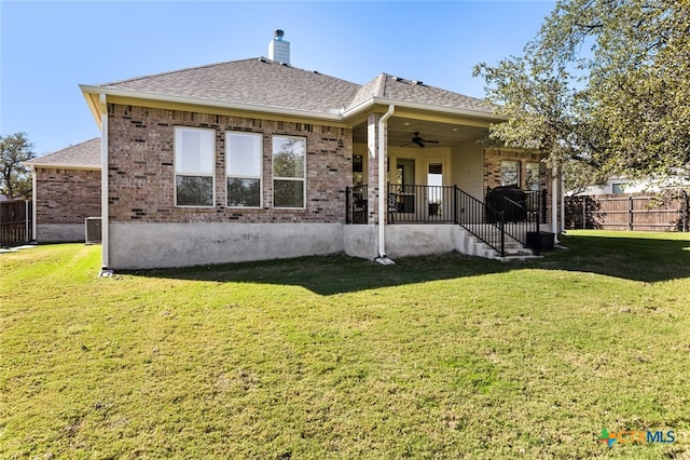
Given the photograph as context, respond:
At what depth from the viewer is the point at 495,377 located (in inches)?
134

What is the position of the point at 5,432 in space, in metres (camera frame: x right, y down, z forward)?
(-2.39, 1.42, 2.73)

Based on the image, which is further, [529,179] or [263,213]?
[529,179]

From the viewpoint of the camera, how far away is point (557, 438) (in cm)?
266

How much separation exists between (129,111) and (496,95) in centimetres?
826

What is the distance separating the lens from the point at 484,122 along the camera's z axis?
9734mm

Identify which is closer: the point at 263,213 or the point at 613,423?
the point at 613,423

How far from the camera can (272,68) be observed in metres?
11.9

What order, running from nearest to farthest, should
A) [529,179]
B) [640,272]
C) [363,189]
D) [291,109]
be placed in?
1. [640,272]
2. [291,109]
3. [363,189]
4. [529,179]

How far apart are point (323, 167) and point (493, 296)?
551 centimetres

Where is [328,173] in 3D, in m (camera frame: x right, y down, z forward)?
(-0.42, -1.43, 9.80)

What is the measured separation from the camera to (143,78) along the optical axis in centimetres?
873

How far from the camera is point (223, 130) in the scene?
29.0ft

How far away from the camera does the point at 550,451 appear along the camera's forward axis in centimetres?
254

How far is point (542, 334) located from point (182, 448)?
3686mm

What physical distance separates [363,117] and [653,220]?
15863 mm

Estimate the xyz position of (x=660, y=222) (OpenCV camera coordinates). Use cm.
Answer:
(1387, -31, 1706)

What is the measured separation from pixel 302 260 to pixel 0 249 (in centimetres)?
973

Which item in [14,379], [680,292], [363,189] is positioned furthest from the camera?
[363,189]

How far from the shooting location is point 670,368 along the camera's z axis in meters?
3.53

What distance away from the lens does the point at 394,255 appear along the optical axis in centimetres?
880

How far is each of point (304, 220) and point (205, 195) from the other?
2367 mm
